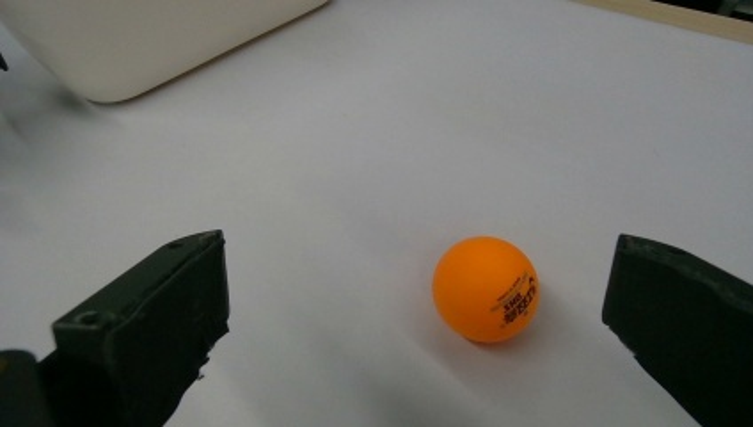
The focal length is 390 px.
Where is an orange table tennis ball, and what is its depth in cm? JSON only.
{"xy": [485, 273], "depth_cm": 13.5}
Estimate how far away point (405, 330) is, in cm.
15.9
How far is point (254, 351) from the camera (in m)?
0.158
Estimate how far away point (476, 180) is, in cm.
20.7
